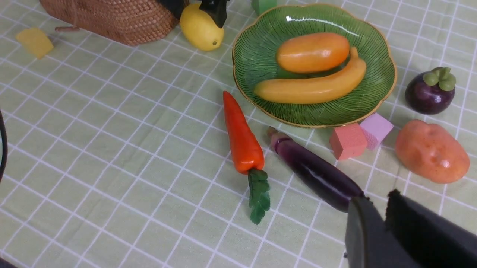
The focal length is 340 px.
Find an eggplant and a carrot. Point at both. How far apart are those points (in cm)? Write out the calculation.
Eggplant: pixel (333, 186), depth ≈ 42.0 cm
Carrot: pixel (246, 149), depth ≈ 45.1 cm
Gap across the image ≈ 11.8 cm
Depth gap = 45.1 - 42.0 = 3.1 cm
Total distance = √(gap across the image² + depth gap²) = √(11.8² + 3.1²) = 12.2 cm
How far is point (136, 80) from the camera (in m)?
0.559
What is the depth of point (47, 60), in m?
0.582
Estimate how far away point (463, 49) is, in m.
0.581
